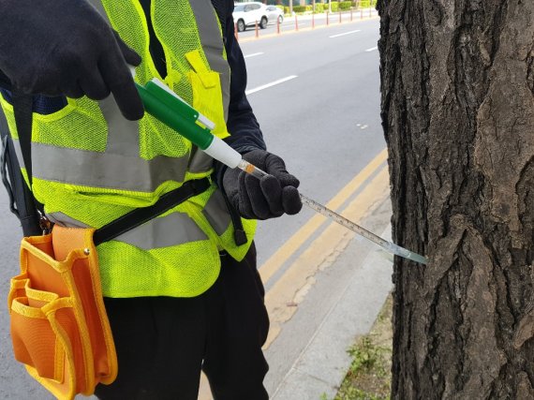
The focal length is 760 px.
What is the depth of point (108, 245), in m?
1.014
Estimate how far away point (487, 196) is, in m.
0.927
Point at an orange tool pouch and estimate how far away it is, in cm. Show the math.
Pixel: (72, 302)
Edges: (35, 377), (186, 182)
Size in pixels = √((186 - 35)² + (377 - 182)²) = 247 px
Actual size ≈ 32.1 cm
Depth = focal length · actual size / size in pixels = 760 · 32.1 / 247 = 98.8 cm
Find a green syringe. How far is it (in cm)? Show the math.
Pixel: (229, 156)
Edges: (136, 83), (425, 263)
Size in pixels = √((425 - 136)² + (263 - 83)²) = 340 px
Actual size ≈ 41.6 cm
Depth = focal length · actual size / size in pixels = 760 · 41.6 / 340 = 93.0 cm
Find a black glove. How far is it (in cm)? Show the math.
Pixel: (263, 188)
Edges: (223, 177), (300, 199)
Size in pixels = √((300 - 223)² + (199 - 177)²) = 80 px
Actual size ≈ 10.8 cm
Depth = focal length · actual size / size in pixels = 760 · 10.8 / 80 = 102.6 cm
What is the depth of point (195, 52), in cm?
102.9
